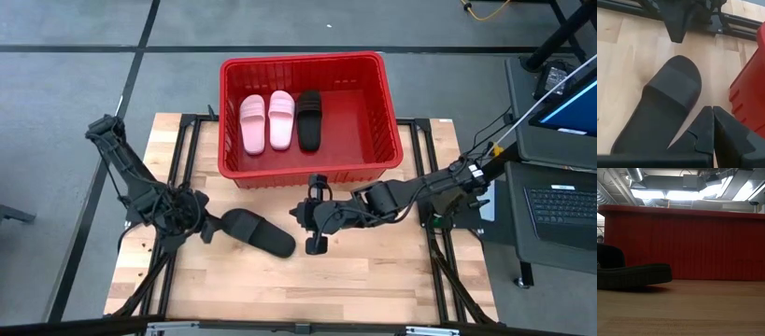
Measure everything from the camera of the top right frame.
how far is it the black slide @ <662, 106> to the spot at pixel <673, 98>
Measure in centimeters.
3.4 cm.
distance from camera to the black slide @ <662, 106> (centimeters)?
37.6 cm.
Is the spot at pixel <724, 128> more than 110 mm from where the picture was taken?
No.
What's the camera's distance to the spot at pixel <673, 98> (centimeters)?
35.6 cm.
